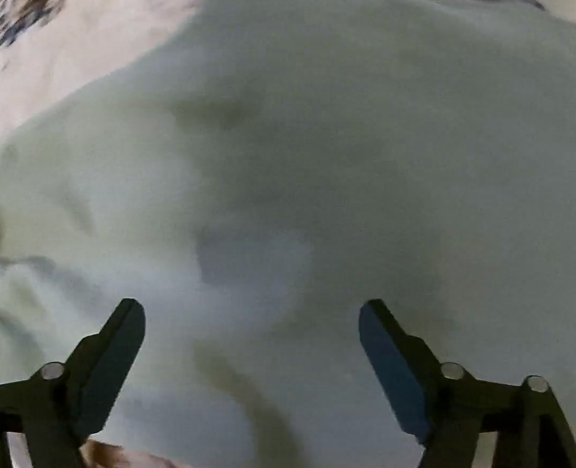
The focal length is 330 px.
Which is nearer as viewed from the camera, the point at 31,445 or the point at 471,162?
the point at 31,445

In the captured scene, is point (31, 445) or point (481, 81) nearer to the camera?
point (31, 445)

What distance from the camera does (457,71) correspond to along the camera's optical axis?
0.141 m

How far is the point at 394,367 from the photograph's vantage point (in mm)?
88

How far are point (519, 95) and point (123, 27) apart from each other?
25.0cm

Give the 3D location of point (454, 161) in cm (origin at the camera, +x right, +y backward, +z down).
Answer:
(8.0, -14.4, -3.3)

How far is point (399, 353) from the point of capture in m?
0.085

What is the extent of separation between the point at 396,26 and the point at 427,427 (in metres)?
0.173

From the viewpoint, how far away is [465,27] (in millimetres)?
137

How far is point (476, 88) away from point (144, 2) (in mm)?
214

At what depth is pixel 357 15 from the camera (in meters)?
0.146

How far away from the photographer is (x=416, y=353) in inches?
3.29

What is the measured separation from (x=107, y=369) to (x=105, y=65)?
0.648 feet

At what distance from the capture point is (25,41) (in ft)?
0.673

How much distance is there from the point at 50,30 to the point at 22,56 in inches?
1.79

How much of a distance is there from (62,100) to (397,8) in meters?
0.228

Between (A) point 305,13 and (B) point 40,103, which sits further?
(B) point 40,103

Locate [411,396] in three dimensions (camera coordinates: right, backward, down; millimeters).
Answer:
(33, -75, 42)

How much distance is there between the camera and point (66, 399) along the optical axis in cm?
5.9

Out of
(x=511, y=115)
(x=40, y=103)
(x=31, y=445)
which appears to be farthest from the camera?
(x=40, y=103)

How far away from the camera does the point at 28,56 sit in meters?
0.203

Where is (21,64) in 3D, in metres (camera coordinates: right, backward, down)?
(-0.244, -0.206, -0.155)

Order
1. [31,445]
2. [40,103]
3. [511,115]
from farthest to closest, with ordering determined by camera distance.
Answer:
1. [40,103]
2. [511,115]
3. [31,445]
